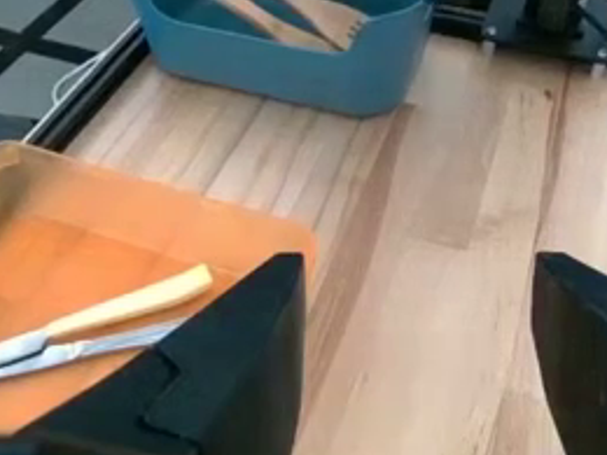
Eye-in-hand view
**Question:** Give me the range from the camera to pixel [491, 150].
**Answer:** 633 mm

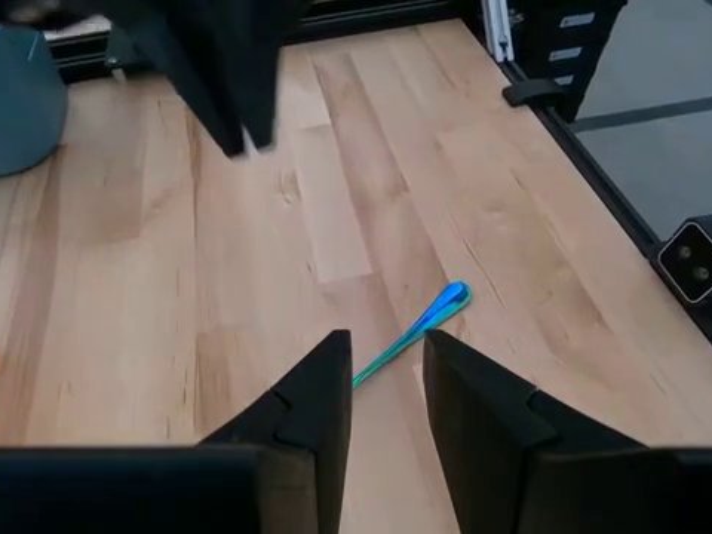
**Question:** Give me the range from the camera to pixel [672, 288].
**Answer:** 343 mm

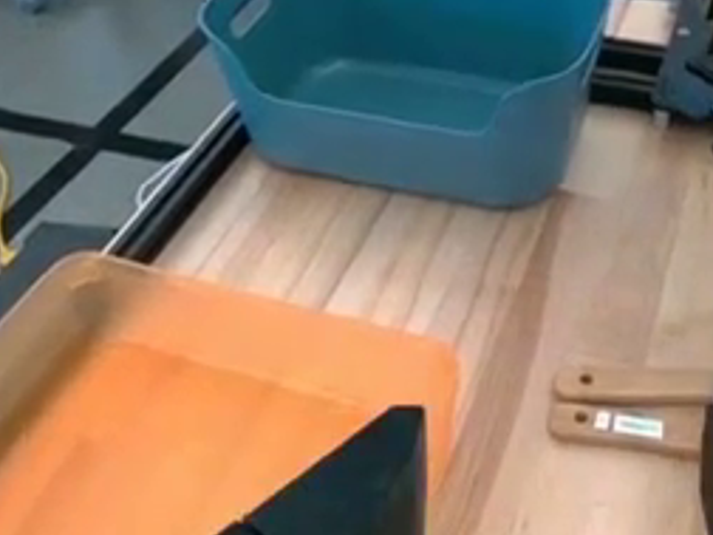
**Question:** Give me the range from the camera to pixel [479, 530].
**Answer:** 478 mm

